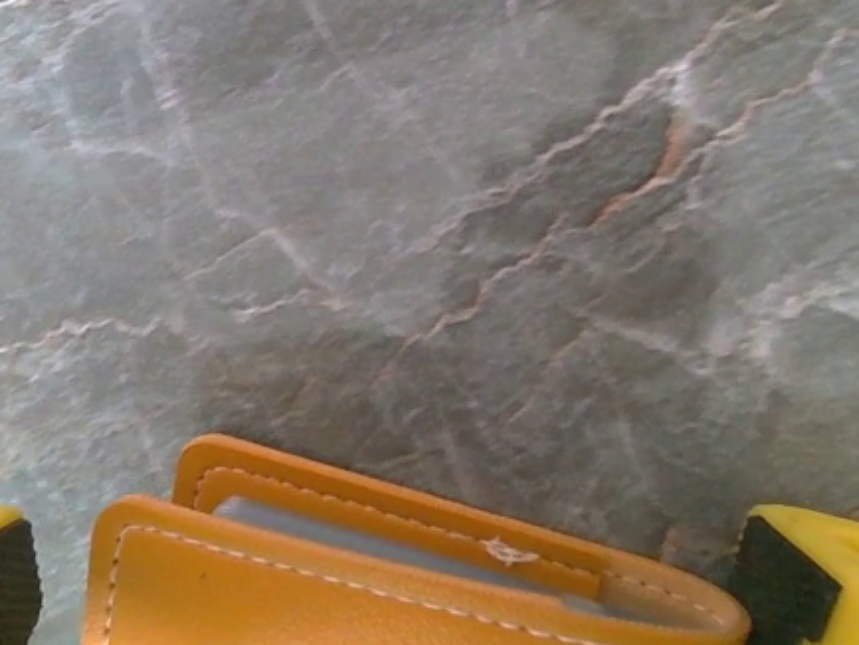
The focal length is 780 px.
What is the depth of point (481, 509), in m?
0.102
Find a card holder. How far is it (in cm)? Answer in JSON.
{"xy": [299, 594], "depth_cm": 8.2}
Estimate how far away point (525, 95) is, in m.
0.097
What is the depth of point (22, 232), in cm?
11.7
